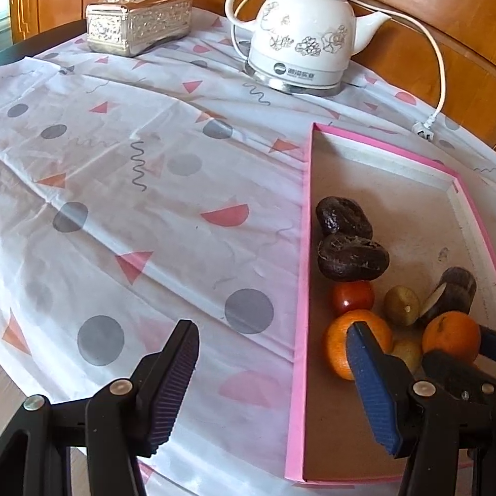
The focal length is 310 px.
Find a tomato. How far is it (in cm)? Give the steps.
Pixel: (348, 297)
Opposite edges: (331, 300), (373, 292)
Size in pixels = √((373 − 331)² + (300 − 292)²) = 43 px
True size ≈ 2.7 cm
Depth = focal length × true size / size in pixels = 310 × 2.7 / 43 = 19.5 cm
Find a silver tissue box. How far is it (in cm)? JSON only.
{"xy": [134, 20], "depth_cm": 35.3}
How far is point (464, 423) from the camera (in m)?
0.06
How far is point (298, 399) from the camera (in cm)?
14.3
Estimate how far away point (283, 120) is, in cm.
33.0
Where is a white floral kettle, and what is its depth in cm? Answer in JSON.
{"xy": [305, 29], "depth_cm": 32.6}
